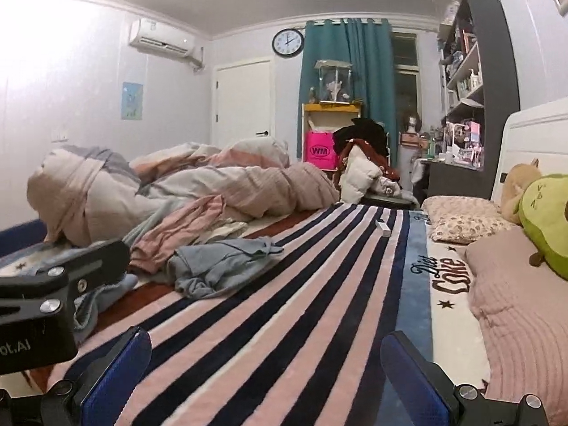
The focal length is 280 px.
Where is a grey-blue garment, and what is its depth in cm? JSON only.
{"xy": [203, 271], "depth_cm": 52.1}
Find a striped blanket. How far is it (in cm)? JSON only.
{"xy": [266, 414], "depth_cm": 25.9}
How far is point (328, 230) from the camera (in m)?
0.94
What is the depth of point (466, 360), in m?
0.30
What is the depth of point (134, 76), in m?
2.26
